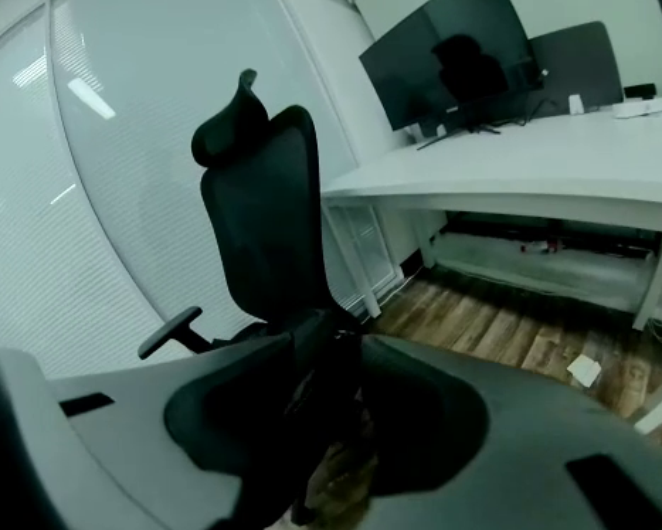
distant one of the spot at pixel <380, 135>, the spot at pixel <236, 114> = the spot at pixel <380, 135>
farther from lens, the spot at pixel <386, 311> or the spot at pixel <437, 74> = the spot at pixel <386, 311>
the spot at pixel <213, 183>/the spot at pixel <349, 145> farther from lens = the spot at pixel <349, 145>
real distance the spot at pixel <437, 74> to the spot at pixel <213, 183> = 88.3 centimeters
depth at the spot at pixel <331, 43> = 79.4 centimeters
